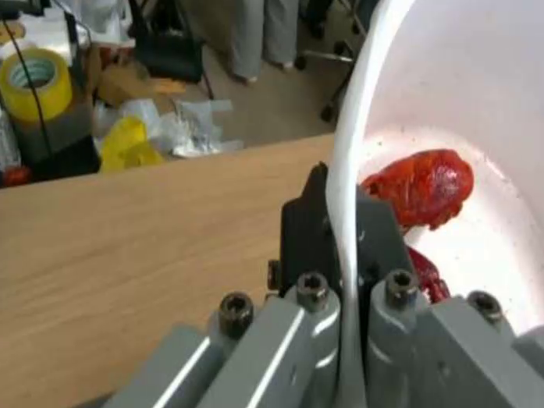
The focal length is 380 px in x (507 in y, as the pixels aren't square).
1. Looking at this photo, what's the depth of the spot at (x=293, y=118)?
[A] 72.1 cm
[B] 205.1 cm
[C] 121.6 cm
B
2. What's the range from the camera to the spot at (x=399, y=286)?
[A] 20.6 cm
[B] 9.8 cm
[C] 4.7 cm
B
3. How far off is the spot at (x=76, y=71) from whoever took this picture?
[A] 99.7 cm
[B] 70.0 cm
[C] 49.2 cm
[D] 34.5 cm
A
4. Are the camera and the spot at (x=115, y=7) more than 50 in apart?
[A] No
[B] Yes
B
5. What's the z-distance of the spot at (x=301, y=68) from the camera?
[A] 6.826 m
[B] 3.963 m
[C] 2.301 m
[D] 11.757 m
C
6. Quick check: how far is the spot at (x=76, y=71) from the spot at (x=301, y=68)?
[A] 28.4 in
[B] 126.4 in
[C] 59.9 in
C
